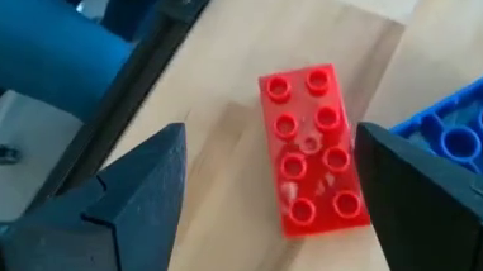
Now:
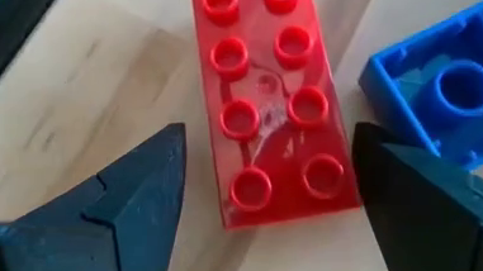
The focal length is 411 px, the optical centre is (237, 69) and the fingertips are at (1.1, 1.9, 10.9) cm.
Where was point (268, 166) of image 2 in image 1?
[311, 197]
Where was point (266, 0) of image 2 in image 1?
[308, 89]
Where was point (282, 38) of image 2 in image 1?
[319, 114]
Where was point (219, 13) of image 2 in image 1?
[278, 97]
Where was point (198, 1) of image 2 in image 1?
[263, 88]
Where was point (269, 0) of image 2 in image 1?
[310, 89]
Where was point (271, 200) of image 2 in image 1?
[314, 219]
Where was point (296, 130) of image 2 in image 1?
[329, 174]
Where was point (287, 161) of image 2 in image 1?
[323, 194]
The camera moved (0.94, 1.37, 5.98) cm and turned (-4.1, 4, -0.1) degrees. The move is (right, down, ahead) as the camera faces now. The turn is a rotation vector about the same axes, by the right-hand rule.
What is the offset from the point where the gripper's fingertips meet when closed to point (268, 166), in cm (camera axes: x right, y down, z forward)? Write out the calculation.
Same point in image 1: (311, 197)
Lens distortion: small, but there's too little parallax to triangulate reliably
Depth ≈ 9.3 cm
Right of the camera = (x - centre x) * depth / focal length = (268 - 237) * 9.3 / 411 = 0.7 cm
Down from the camera = (y - centre y) * depth / focal length = (166 - 69) * 9.3 / 411 = 2.2 cm
From the fingertips = (right, down, depth) - fingertips = (0.7, 2.2, 9.3) - (1.1, 1.9, 10.9) = (-0.4, 0.3, -1.6) cm
Is that point where the fingertips would close? yes
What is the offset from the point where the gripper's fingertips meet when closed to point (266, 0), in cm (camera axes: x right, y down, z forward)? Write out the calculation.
Same point in image 1: (308, 89)
Lens distortion: small
Corrected for the turn = (308, 89) rotated by (4.1, -4, 0.1) degrees = (279, 60)
Parallax in y = 60 - 0 = 60 px
Pixels from centre = 60 - 69 = -9 px
Depth = (focal length * move down - pixels from centre * move ahead) / parallax = (411 * 1.37 - (-9) * 5.98) / 60 = (563.07 - (-53.82)) / 60 = 616.89 / 60 = 10.3 cm
Right of the camera = (x - centre x) * depth / focal length = (266 - 237) * 10.3 / 411 = 0.7 cm
Down from the camera = (y - centre y) * depth / focal length = (0 - 69) * 10.3 / 411 = -1.7 cm
From the fingertips = (right, down, depth) - fingertips = (0.7, -1.7, 10.3) - (1.1, 1.9, 10.9) = (-0.4, -3.6, -0.6) cm
Is that point where the fingertips would close? no
